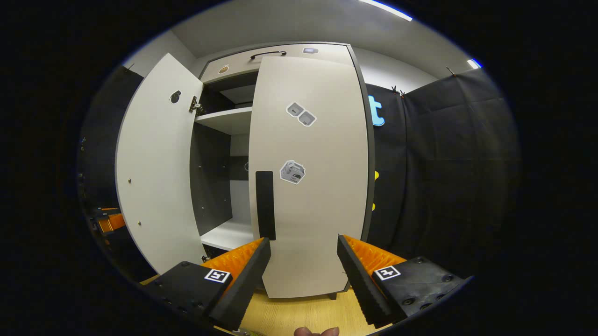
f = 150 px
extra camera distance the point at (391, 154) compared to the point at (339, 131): 642 mm
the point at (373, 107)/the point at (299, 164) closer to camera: The point at (299, 164)
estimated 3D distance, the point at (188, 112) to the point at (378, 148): 1070 mm
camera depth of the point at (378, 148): 935 mm
